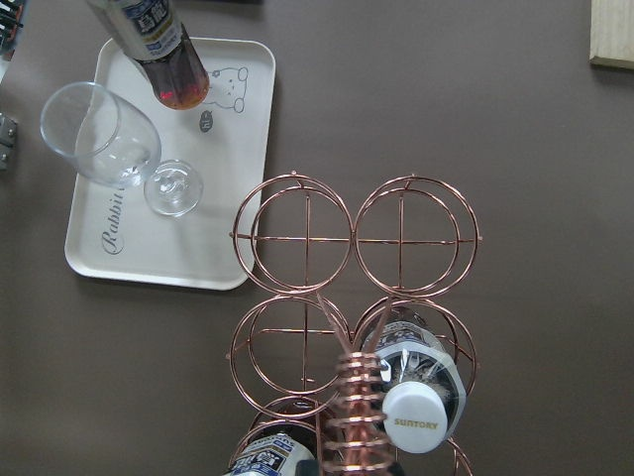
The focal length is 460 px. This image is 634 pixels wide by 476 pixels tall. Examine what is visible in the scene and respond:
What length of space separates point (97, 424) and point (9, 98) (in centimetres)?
41.4

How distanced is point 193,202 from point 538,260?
398 mm

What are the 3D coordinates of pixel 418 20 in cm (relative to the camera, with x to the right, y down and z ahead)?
(12.4, -27.1, 56.7)

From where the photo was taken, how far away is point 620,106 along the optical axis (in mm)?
535

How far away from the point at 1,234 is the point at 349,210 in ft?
1.365

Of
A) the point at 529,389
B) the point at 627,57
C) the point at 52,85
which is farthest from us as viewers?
the point at 52,85

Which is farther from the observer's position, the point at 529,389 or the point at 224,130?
the point at 224,130

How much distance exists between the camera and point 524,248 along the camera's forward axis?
516 mm

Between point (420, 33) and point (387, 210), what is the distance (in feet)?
0.743

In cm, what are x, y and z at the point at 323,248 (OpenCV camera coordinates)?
(0.7, 0.9, 52.9)

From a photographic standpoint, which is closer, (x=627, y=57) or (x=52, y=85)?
(x=627, y=57)

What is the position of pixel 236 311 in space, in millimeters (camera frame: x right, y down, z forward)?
(-92, 81, 522)

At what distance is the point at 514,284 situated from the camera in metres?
0.510

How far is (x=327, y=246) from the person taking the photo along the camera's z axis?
1.734 ft

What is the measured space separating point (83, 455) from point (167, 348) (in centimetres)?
14.6

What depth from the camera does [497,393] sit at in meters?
0.493

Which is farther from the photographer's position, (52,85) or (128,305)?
(52,85)

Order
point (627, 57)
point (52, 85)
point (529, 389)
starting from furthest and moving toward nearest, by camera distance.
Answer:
point (52, 85), point (627, 57), point (529, 389)

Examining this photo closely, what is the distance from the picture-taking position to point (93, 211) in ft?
1.796

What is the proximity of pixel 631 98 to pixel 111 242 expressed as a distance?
63.2cm

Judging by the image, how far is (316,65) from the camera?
565 millimetres

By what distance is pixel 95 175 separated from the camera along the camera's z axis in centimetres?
38.1

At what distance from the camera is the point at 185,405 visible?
50.9 centimetres
